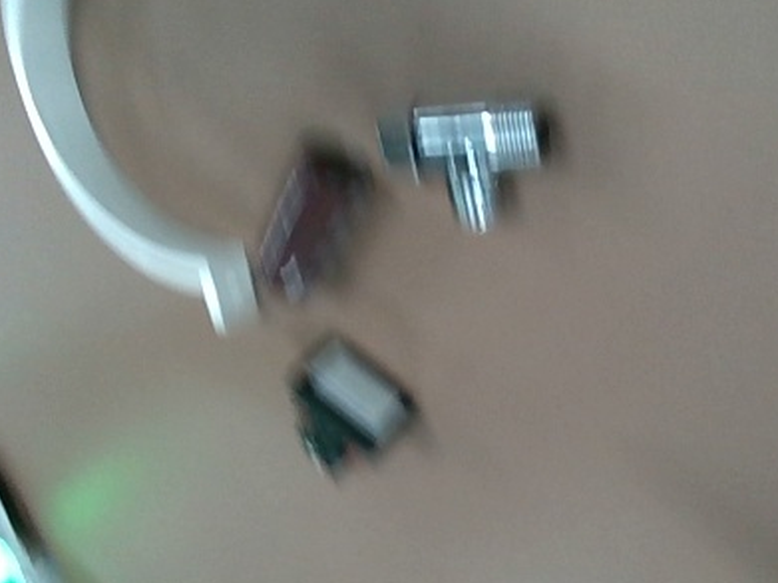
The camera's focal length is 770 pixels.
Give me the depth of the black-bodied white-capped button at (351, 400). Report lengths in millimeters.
Looks like 331mm.

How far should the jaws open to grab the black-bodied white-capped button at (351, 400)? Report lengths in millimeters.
That'd be about 54mm.

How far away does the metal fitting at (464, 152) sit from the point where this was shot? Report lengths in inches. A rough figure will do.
The depth is 10in.

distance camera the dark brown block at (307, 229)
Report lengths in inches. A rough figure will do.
It's roughly 12in from the lens.

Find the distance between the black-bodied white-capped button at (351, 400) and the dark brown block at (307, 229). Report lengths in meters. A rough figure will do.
Close to 0.08m.

